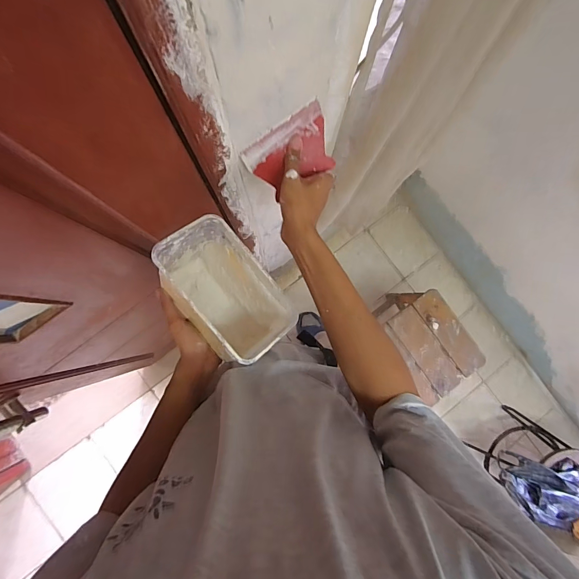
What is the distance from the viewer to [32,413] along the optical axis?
2.400 feet

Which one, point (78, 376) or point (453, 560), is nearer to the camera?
point (453, 560)

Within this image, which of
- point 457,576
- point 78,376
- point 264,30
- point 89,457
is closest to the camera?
point 457,576

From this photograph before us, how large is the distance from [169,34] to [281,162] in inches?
10.03

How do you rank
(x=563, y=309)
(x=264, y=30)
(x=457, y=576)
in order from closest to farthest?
1. (x=457, y=576)
2. (x=264, y=30)
3. (x=563, y=309)

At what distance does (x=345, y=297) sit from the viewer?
0.446 m

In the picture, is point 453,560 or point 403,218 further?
point 403,218

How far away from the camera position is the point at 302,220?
465 millimetres

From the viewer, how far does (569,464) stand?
1.161 m

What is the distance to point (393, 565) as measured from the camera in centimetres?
22.5

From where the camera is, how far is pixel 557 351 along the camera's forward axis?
142.3 centimetres

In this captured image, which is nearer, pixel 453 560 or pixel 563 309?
pixel 453 560

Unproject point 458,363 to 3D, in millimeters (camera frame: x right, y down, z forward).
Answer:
(549, 236, 1105)

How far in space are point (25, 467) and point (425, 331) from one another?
5.546 ft

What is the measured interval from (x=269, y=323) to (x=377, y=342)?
0.215 m

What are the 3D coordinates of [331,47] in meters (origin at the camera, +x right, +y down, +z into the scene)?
(0.049, -0.269, 0.383)

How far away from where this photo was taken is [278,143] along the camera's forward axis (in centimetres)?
47.7

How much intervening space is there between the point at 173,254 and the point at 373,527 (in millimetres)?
411

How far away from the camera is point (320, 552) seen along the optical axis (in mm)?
233

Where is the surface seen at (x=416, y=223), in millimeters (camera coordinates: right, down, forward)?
(611, -316, 1635)

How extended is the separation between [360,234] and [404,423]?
1.362 metres

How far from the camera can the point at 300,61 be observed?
370 millimetres

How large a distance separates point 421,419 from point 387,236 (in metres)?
1.386
